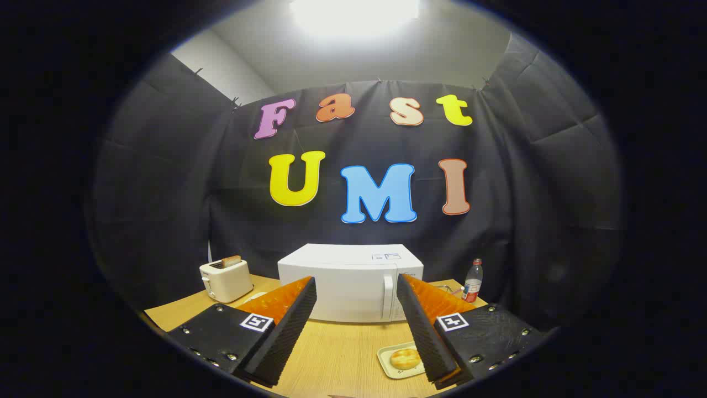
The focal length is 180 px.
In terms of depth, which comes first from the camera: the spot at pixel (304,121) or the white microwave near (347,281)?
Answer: the white microwave near (347,281)
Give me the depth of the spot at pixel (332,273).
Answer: 17.3 inches
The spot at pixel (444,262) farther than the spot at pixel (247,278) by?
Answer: 5.6 inches
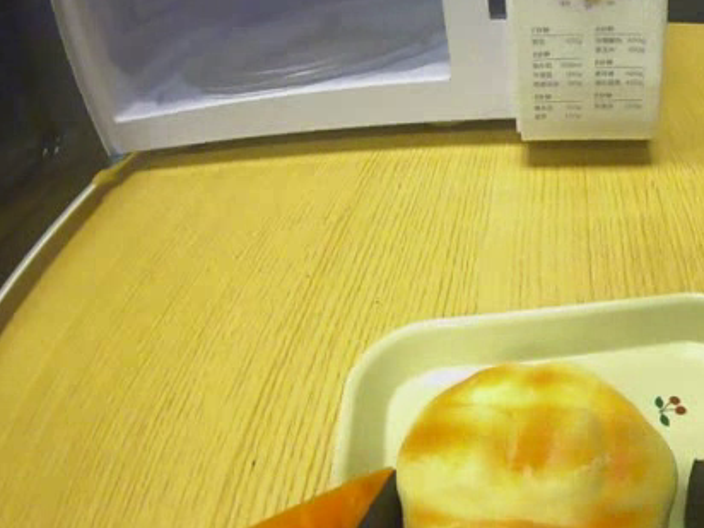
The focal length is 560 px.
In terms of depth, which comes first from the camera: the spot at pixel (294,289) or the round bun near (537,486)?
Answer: the round bun near (537,486)
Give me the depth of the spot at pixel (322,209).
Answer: 12.4 inches
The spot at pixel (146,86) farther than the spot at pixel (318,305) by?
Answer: 5.5 inches
